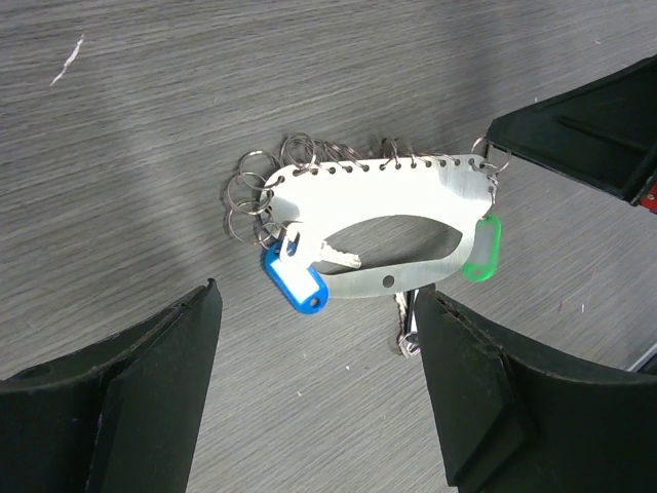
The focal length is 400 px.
For a person standing where the camera is and facing the same way, which hand, left or right, is nearer to the green-tagged key seen at (481,249)?
Answer: right
For the green-tagged key seen at (481,249) to come early in a sideways sweep across the picture, which side should the sweep start on, left or right?
Answer: right
Told to pick the object farther right in the photo, which should the robot choose: the metal key shaft seen at (401,308) or the blue-tagged key seen at (295,283)?
Answer: the metal key shaft
Placing cropped thumbnails of the metal key shaft seen at (401,308) and the blue-tagged key seen at (295,283) side by side in their original left-to-right order, which would be at the left end, the blue-tagged key seen at (295,283) or the metal key shaft seen at (401,308)?
Answer: the blue-tagged key
